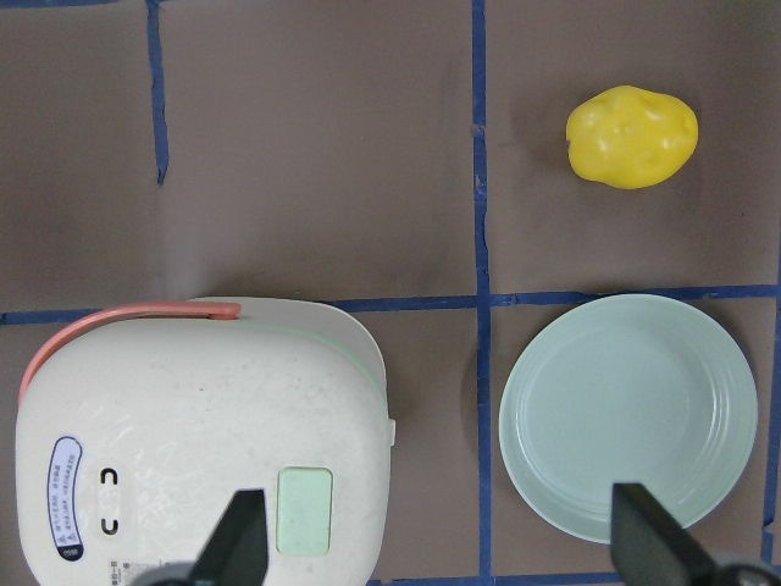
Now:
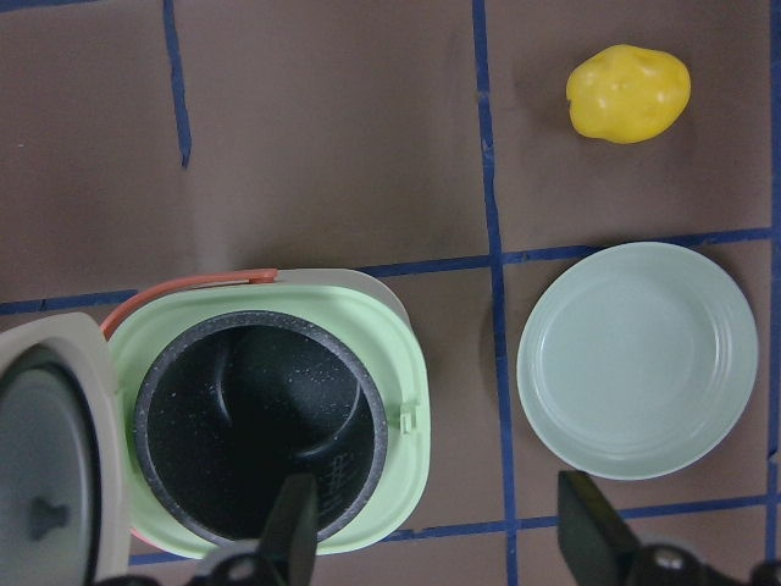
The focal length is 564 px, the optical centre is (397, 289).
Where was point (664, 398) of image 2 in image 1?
[654, 459]
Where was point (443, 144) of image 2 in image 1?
[434, 177]
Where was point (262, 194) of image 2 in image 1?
[241, 217]
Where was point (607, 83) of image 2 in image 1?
[609, 125]
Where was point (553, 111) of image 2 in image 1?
[552, 150]
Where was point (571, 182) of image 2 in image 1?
[567, 225]
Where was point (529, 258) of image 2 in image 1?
[518, 301]
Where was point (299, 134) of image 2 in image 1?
[283, 157]
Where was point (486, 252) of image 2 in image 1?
[473, 292]
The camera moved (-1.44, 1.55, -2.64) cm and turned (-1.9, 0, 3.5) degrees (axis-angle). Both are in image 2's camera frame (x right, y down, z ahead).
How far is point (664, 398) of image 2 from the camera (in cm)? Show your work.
Match in image 1: (654, 459)
Lens distortion: small
Corrected for the turn = (654, 459) rotated by (1.9, 0, -3.5) degrees = (661, 423)
Parallax in y = 423 - 398 = 25 px
Pixels from centre = 423 - 289 = 134 px
Depth = (focal length * move down - pixels from centre * move ahead) / parallax = (564 * 1.55 - 134 * (-2.64)) / 25 = (874.2 - (-353.76)) / 25 = 1227.96 / 25 = 49.1 cm
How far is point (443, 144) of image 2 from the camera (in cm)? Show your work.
Match in image 1: (434, 177)
Lens distortion: small
Corrected for the turn = (434, 177) rotated by (1.9, 0, -3.5) degrees = (427, 155)
Parallax in x = 427 - 443 = -16 px
Pixels from centre = 427 - 397 = 30 px
Depth = (focal length * move right - pixels from centre * move ahead) / parallax = (564 * (-1.44) - 30 * (-2.64)) / (-16) = (-812.16 - (-79.2)) / (-16) = -732.96 / (-16) = 45.8 cm
